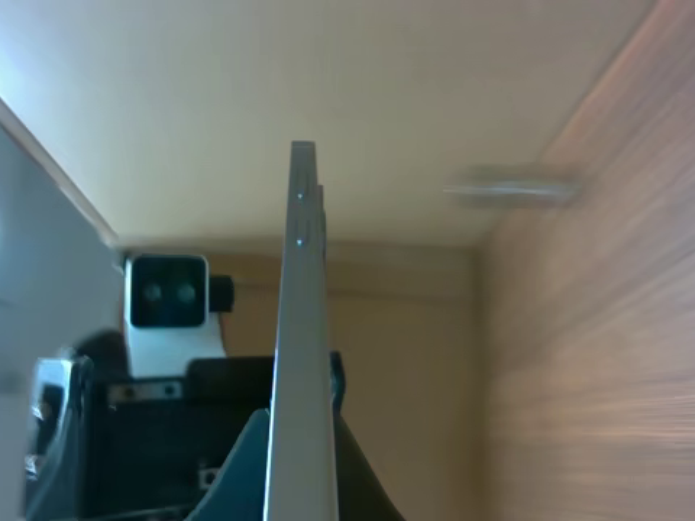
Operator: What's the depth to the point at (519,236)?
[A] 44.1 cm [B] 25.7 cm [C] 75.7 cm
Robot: [C]
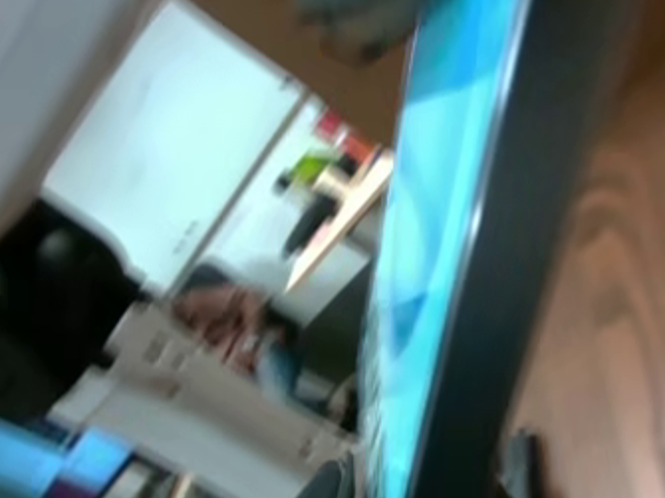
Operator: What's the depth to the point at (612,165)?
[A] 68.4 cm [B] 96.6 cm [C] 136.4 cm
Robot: [A]
